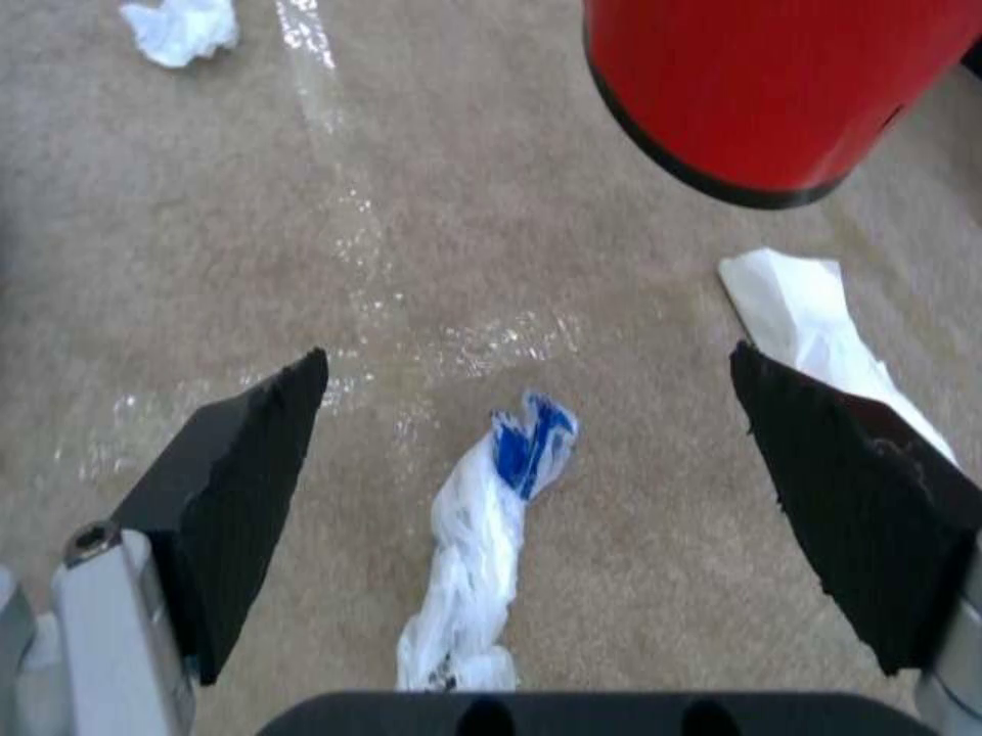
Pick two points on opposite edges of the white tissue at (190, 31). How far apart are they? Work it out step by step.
Actual size ≈ 9.2 cm
Edges: (134, 38), (237, 26)
Size in the image = √((237 - 134)² + (38 - 26)²) = 104 px
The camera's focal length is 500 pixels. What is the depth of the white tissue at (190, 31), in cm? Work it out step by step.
Distance = focal length · actual size / size in the image = 500 · 9.2 / 104 = 44.2 cm
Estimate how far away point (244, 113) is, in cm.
46.7
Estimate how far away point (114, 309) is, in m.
0.35
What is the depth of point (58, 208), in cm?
37.7
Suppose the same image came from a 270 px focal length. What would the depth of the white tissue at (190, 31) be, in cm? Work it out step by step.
Distance = focal length · actual size / size in the image = 270 · 9.2 / 104 = 23.9 cm
